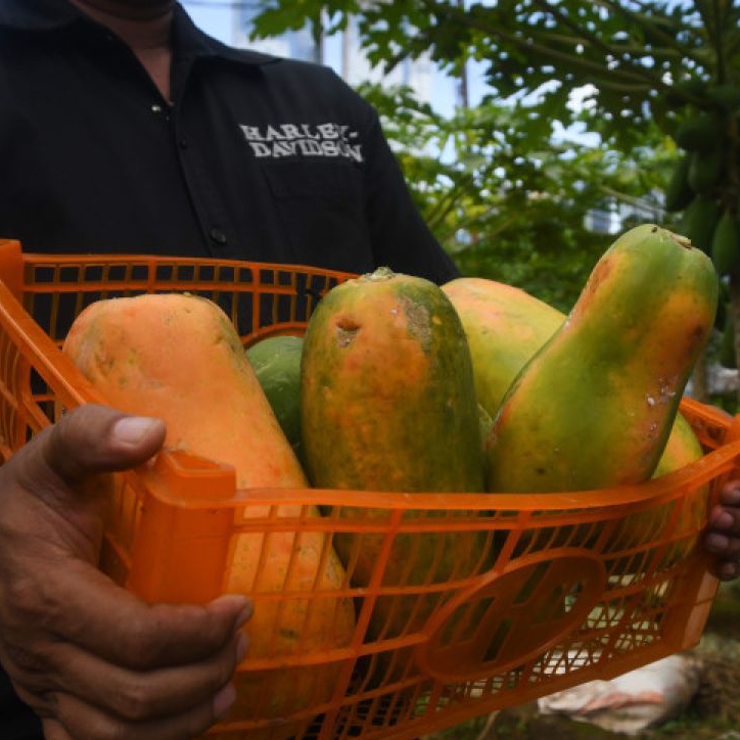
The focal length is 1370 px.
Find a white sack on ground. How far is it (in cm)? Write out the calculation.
Pixel: (631, 695)
Edge pixels: (540, 711), (699, 680)
Apparent size = √((699 - 540)² + (711 - 680)²) = 162 px
Real size ≈ 42.2 cm
Depth = focal length × real size / apparent size = 1370 × 42.2 / 162 = 356.9 cm
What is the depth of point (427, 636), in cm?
158.3
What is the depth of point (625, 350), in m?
1.715
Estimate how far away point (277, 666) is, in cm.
152.4
